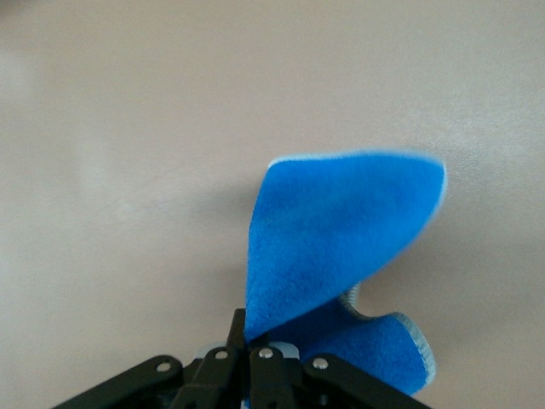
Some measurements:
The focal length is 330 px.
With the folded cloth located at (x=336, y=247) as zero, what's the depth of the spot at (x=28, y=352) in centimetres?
approximately 24.6 centimetres
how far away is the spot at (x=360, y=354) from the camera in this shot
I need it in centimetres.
approximately 15.2 centimetres
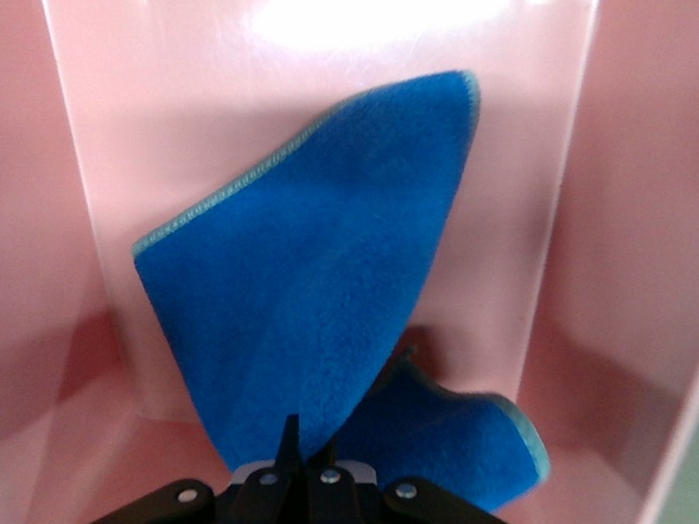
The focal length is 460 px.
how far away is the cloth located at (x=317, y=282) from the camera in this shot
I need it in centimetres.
approximately 16.7 centimetres
